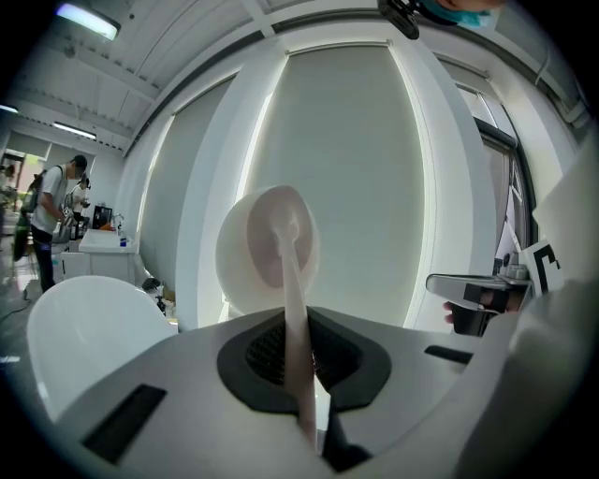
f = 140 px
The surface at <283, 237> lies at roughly 12.0 centimetres from the camera.
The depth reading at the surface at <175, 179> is 92.3 centimetres.
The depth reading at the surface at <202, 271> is 54.4 centimetres.
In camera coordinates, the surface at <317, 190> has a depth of 54.5 centimetres.
